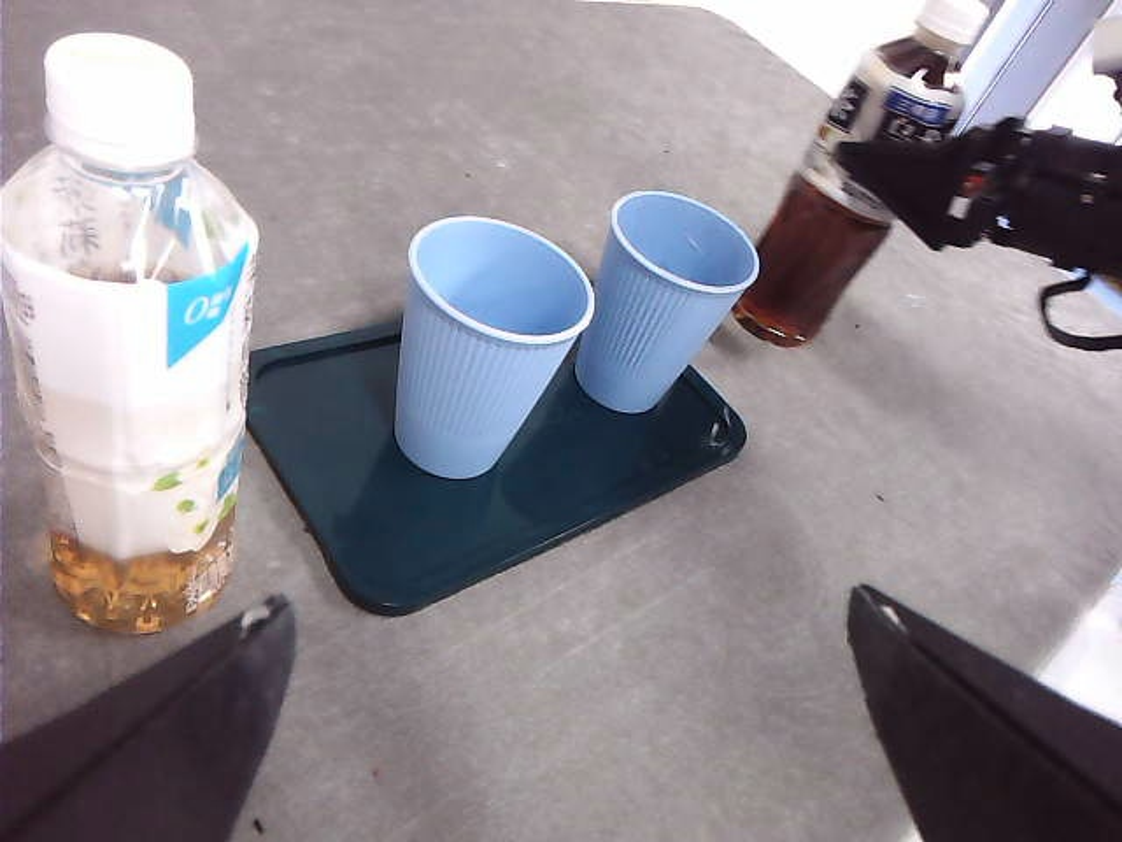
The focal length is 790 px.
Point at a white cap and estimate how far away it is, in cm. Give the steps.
Position in the image: (118, 88)
Endpoints: (119, 35), (119, 167)
Size in the image = 167 - 35 = 132 px
Real size ≈ 3.1 cm
Distance = focal length × real size / size in the image = 790 × 3.1 / 132 = 18.6 cm
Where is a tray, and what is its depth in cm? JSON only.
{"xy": [407, 535], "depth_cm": 36.7}
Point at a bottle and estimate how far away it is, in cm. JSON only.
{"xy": [130, 249], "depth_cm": 19.3}
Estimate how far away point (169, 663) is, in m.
0.099
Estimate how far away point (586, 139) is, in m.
0.705
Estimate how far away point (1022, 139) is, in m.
0.385
